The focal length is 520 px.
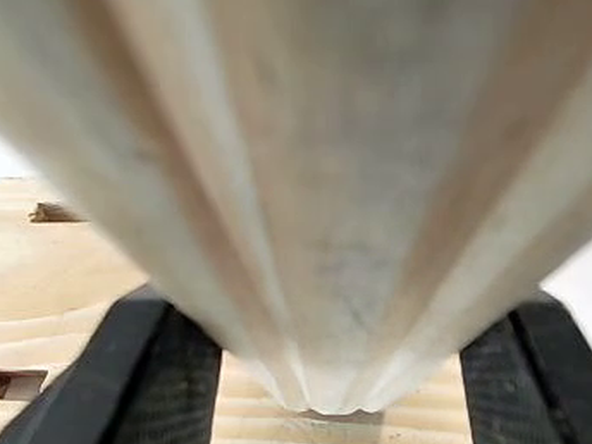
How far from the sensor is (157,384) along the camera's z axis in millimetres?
66

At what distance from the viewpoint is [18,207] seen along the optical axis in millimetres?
195

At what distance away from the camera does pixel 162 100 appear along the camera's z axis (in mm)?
46

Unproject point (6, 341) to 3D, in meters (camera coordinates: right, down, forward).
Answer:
(-0.087, 0.036, 0.163)

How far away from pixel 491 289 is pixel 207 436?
0.051 meters

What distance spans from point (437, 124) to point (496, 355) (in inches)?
1.59

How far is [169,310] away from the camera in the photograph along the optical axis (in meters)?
0.071

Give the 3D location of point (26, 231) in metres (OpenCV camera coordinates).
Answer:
(-0.092, 0.003, 0.186)

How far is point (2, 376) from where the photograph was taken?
161mm

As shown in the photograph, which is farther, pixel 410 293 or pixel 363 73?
pixel 410 293

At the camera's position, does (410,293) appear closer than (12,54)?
No

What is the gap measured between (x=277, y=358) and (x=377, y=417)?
7.4 centimetres

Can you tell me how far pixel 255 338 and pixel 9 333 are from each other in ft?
0.392

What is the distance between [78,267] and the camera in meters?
0.174

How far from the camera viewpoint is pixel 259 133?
0.045 m

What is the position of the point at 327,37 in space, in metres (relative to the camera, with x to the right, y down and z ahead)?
(0.002, -0.013, 0.037)

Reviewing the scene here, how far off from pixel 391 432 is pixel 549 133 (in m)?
0.118

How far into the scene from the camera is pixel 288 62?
0.039 m

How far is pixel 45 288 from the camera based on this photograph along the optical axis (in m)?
0.171
